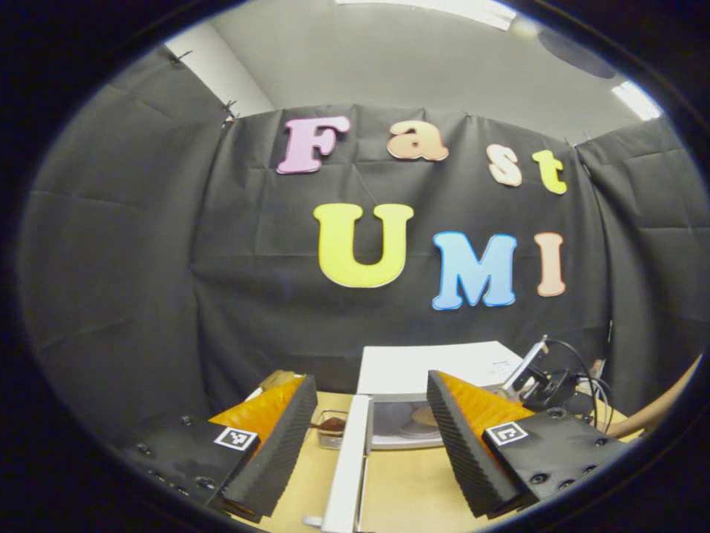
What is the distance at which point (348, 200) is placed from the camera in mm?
849

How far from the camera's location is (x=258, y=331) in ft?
2.56

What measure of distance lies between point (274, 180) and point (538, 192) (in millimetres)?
1184

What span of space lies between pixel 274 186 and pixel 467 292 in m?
0.87

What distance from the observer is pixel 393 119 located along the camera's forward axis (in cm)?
89.1

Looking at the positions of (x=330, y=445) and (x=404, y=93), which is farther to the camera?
(x=404, y=93)

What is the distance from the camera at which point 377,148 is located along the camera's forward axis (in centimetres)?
87.7

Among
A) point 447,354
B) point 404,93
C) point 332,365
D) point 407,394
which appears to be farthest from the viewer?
point 404,93

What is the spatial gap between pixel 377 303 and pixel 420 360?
301 mm

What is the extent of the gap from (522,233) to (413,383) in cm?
80.8

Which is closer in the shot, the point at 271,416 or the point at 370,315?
the point at 271,416

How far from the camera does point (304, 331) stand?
0.78 meters

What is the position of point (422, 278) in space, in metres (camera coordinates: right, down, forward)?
(0.236, 0.048, 0.800)

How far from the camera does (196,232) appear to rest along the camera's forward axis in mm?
797

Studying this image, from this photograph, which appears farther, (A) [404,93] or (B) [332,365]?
(A) [404,93]

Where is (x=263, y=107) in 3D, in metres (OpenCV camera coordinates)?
(-1.033, -1.971, 1.888)

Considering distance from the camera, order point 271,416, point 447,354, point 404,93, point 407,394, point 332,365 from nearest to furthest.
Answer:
point 271,416 < point 407,394 < point 447,354 < point 332,365 < point 404,93

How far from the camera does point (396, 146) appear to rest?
872mm

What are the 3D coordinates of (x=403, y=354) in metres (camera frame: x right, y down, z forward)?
(0.128, 0.270, 0.586)

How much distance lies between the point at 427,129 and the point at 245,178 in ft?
2.72

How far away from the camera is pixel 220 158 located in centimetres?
84.2

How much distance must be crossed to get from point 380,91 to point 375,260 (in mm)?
2183

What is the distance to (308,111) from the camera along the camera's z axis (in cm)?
91.4
